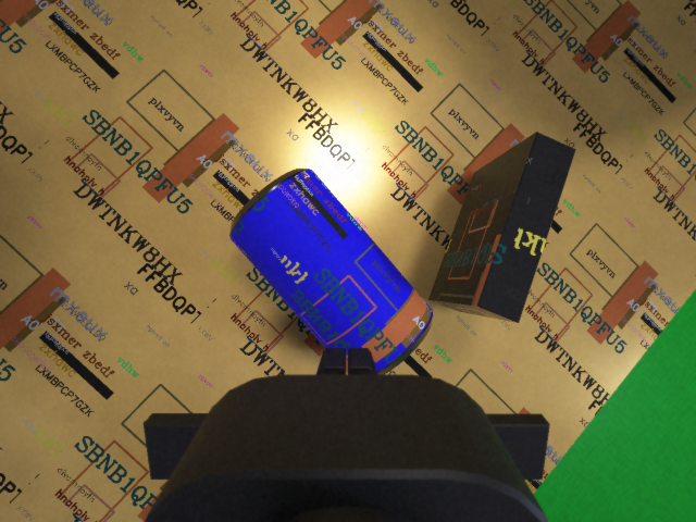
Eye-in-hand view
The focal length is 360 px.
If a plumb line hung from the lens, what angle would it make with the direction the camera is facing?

~7 deg

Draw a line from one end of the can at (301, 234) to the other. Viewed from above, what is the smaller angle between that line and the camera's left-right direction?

~49 deg

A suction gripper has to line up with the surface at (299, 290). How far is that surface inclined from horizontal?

~41 deg

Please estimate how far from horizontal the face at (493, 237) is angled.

~90 deg

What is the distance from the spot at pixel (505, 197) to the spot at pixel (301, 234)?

~0.118 m

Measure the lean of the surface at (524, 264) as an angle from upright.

~90 deg

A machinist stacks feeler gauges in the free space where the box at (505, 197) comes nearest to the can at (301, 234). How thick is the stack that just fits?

~0.011 m

